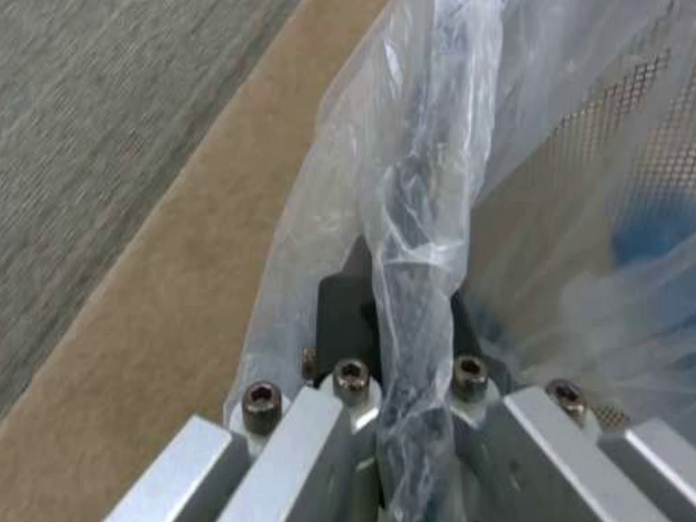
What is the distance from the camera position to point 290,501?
0.071 meters

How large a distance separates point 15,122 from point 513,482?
20.78 inches

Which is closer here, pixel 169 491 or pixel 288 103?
pixel 169 491

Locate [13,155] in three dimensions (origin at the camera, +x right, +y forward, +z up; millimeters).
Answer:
(-328, 430, 77)

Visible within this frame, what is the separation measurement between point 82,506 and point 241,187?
0.249 meters

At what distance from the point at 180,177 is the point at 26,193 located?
0.144 m

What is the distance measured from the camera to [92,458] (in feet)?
1.173

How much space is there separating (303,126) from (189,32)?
0.159m

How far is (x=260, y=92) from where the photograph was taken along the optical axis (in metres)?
0.485

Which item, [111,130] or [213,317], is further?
[111,130]

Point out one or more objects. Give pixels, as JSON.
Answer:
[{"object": "crinkled plastic liner", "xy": [412, 167]}]

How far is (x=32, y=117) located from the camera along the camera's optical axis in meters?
0.445

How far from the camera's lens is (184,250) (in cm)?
42.1

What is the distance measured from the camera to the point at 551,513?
0.252ft

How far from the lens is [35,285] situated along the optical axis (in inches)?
15.64

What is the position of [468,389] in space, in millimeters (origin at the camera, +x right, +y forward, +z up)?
(27, 100, -22)

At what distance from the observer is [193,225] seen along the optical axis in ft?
1.409

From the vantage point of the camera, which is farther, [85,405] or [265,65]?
[265,65]
